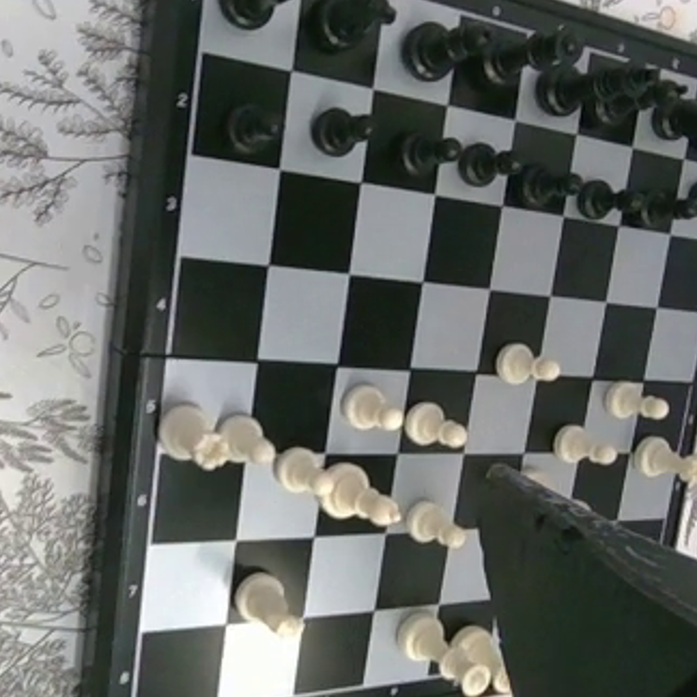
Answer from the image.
If grasping right here misses the cream-white rook at pixel (657,461), should the retry be further to the right or left in the camera view?
=> Right.
Would a small move of the gripper to the camera's left take it farther from the cream-white rook at pixel (657,461)?
=> Yes.
